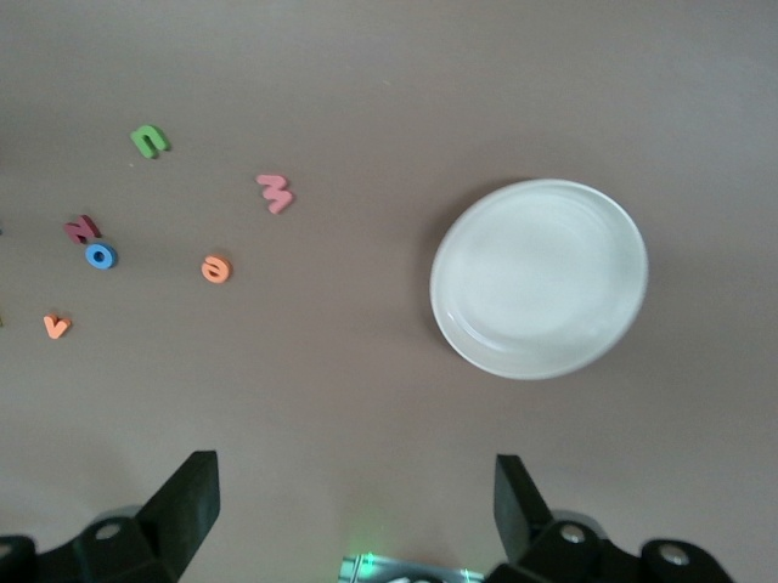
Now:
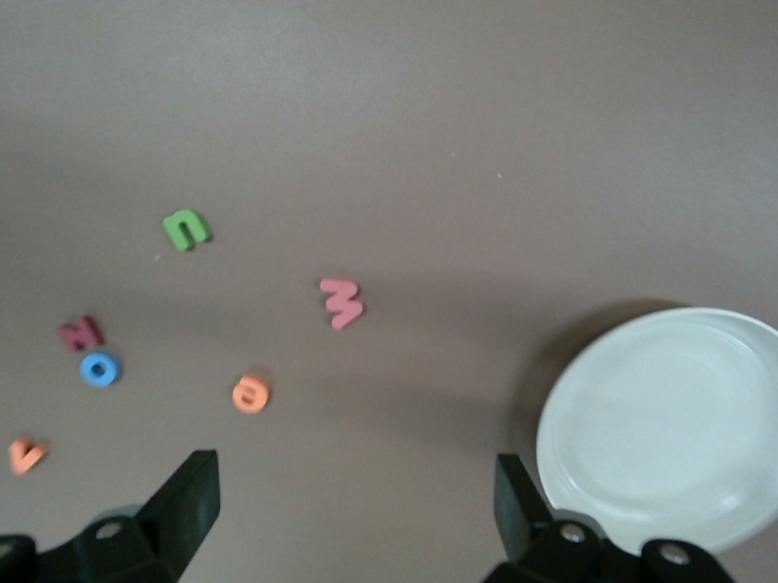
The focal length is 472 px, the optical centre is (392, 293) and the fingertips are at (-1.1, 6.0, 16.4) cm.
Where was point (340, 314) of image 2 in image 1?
[275, 202]
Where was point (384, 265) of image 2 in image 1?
[304, 161]
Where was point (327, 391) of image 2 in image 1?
[273, 263]
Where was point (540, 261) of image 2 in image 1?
[425, 150]
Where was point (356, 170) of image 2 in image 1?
[274, 85]
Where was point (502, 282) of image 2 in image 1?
[397, 168]
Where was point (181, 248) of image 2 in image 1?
[148, 156]
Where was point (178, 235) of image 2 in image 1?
[144, 146]
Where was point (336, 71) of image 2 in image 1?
[249, 2]
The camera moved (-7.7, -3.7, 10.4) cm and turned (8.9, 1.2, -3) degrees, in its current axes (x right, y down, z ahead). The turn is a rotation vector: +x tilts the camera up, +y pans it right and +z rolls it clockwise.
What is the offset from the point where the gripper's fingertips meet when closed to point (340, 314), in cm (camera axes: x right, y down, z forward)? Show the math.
In image 1: (275, 202)
Lens distortion: small
With the camera's turn undone = (275, 202) rotated by (-8.9, -1.2, 3) degrees = (270, 270)
Disparity in x = 270 - 340 = -70 px
Pixels from centre = 270 - 392 = -122 px
Depth = (focal length * move right - pixels from centre * move ahead) / disparity = (472 * (-7.7) - (-122) * 10.4) / (-70) = (-3634.4 - (-1268.8)) / (-70) = -2365.6 / (-70) = 33.8 cm
Right of the camera = (x - centre x) * depth / focal length = (340 - 392) * 33.8 / 472 = -3.7 cm
Down from the camera = (y - centre y) * depth / focal length = (314 - 293) * 33.8 / 472 = 1.5 cm
Offset = (right, down, depth) - fingertips = (-3.7, 1.5, 33.8) - (-1.1, 6.0, 16.4) = (-2.6, -4.5, 17.4) cm
Is that point where the fingertips would close? no
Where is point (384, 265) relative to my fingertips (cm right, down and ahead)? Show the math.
In image 1: (304, 161)
Lens distortion: small
With the camera's turn undone = (304, 161) rotated by (-8.9, -1.2, 3) degrees = (302, 232)
Disparity in x = 302 - 384 = -82 px
Pixels from centre = 302 - 392 = -90 px
Depth = (focal length * move right - pixels from centre * move ahead) / disparity = (472 * (-7.7) - (-90) * 10.4) / (-82) = (-3634.4 - (-936)) / (-82) = -2698.4 / (-82) = 32.9 cm
Right of the camera = (x - centre x) * depth / focal length = (384 - 392) * 32.9 / 472 = -0.6 cm
Down from the camera = (y - centre y) * depth / focal length = (265 - 293) * 32.9 / 472 = -2.0 cm
Offset = (right, down, depth) - fingertips = (-0.6, -2.0, 32.9) - (-1.1, 6.0, 16.4) = (0.5, -8.0, 16.5) cm
Is that point where the fingertips would close? no
